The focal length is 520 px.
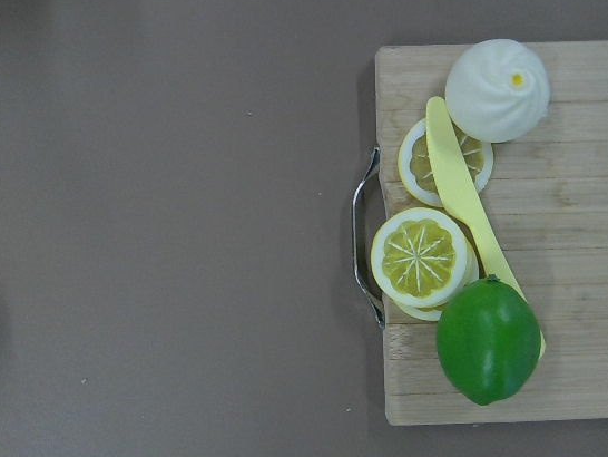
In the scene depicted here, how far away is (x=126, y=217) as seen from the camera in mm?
345

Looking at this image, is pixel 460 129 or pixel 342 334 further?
pixel 342 334

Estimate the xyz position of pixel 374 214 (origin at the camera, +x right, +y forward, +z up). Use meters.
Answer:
(0.047, 0.348, 0.009)

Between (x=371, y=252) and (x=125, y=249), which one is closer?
(x=371, y=252)

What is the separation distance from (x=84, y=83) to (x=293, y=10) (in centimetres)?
14.8

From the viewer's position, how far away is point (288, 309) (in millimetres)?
349

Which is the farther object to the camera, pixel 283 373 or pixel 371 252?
pixel 283 373

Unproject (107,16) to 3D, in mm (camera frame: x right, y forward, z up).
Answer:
(-131, 341, 142)

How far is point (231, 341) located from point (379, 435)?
118 millimetres

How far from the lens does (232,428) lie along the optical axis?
1.149 ft

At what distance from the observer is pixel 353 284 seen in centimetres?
34.9

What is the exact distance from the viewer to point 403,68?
33.1cm

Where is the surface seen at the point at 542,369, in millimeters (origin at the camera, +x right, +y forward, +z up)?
(154, 338, -91)

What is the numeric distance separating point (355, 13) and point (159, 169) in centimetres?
16.7

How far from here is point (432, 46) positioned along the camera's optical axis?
0.331m

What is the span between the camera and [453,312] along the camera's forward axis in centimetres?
30.2

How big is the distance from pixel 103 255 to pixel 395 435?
0.756 ft

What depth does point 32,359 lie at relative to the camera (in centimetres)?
34.7

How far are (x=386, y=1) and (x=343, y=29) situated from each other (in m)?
0.034

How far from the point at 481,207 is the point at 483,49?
0.094 meters

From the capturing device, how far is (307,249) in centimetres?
34.8
